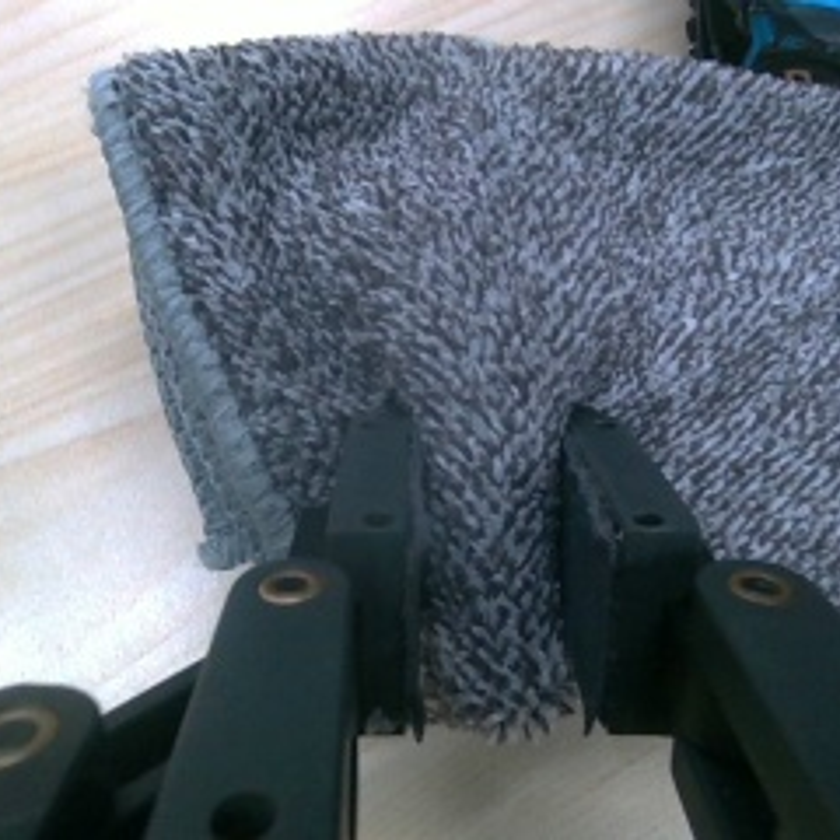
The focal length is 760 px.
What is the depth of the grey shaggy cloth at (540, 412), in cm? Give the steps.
True size ≈ 9.1 cm
Edge pixels: (527, 50), (552, 715)
Apparent size = √((552 - 527)² + (715 - 50)²) = 665 px
Distance from the camera = focal length · true size / apparent size = 760 · 9.1 / 665 = 10.4 cm
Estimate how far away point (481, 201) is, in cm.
10.2
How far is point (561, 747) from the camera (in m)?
0.127
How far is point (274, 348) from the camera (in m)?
0.096
